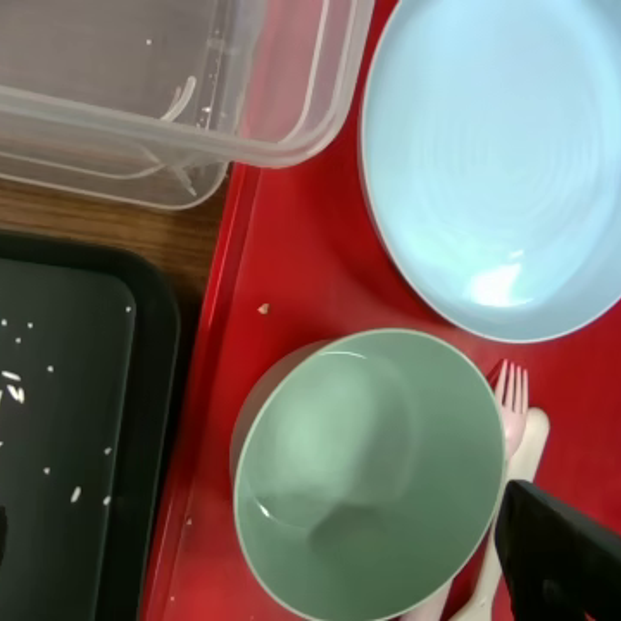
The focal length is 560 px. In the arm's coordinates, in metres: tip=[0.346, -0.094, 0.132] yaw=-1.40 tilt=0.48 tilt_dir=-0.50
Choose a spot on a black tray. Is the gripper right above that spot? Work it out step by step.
Black tray: pixel (90, 294)
Where the gripper would land: (151, 378)
Error right in the image: about -0.020 m
Error up in the image: about 0.030 m
Image right, in the arm's axes = (cos(yaw), sin(yaw)) = (cos(-1.40), sin(-1.40)) = (0.170, -0.985)
Image up, in the arm's axes = (-sin(yaw), cos(yaw)) = (0.985, 0.170)
Move = error right * image right + error up * image up = -0.020 * (0.170, -0.985) + 0.030 * (0.985, 0.170) = (0.026, 0.025) m
Target = tip + move = (0.346, -0.094) + (0.026, 0.025) = (0.372, -0.069) m
Distance to move = sqrt(0.026^2 + 0.025^2) = 0.036 m
Lined up (within 0.02 m)? 0.036 >= 0.02, so no
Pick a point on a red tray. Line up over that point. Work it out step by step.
Red tray: pixel (620, 376)
Where the gripper would land: (151, 378)
Error right in the image: about 0.265 m
Error up in the image: about -0.020 m
Image right, in the arm's axes = (cos(yaw), sin(yaw)) = (cos(-1.40), sin(-1.40)) = (0.170, -0.985)
Image up, in the arm's axes = (-sin(yaw), cos(yaw)) = (0.985, 0.170)
Move = error right * image right + error up * image up = 0.265 * (0.170, -0.985) + (-0.020) * (0.985, 0.170) = (0.025, -0.264) m
Target = tip + move = (0.346, -0.094) + (0.025, -0.264) = (0.371, -0.358) m
Distance to move = sqrt(0.025^2 + (-0.264)^2) = 0.265 m
Lined up already (within 0.02 m)? 0.265 >= 0.02, so no
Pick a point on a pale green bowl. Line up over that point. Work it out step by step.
Pale green bowl: pixel (366, 447)
Where the gripper would land: (151, 378)
Error right in the image: about 0.104 m
Error up in the image: about -0.044 m
Image right, in the arm's axes = (cos(yaw), sin(yaw)) = (cos(-1.40), sin(-1.40)) = (0.170, -0.985)
Image up, in the arm's axes = (-sin(yaw), cos(yaw)) = (0.985, 0.170)
Move = error right * image right + error up * image up = 0.104 * (0.170, -0.985) + (-0.044) * (0.985, 0.170) = (-0.026, -0.110) m
Target = tip + move = (0.346, -0.094) + (-0.026, -0.110) = (0.320, -0.204) m
Distance to move = sqrt((-0.026)^2 + (-0.110)^2) = 0.113 m
Lined up already (within 0.02 m)? 0.113 >= 0.02, so no
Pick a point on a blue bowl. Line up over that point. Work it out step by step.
Blue bowl: pixel (523, 109)
Where the gripper would land: (151, 378)
Error right in the image: about 0.183 m
Error up in the image: about 0.118 m
Image right, in the arm's axes = (cos(yaw), sin(yaw)) = (cos(-1.40), sin(-1.40)) = (0.170, -0.985)
Image up, in the arm's axes = (-sin(yaw), cos(yaw)) = (0.985, 0.170)
Move = error right * image right + error up * image up = 0.183 * (0.170, -0.985) + 0.118 * (0.985, 0.170) = (0.147, -0.160) m
Target = tip + move = (0.346, -0.094) + (0.147, -0.160) = (0.493, -0.254) m
Distance to move = sqrt(0.147^2 + (-0.160)^2) = 0.217 m
Lined up already (within 0.02 m)? 0.217 >= 0.02, so no
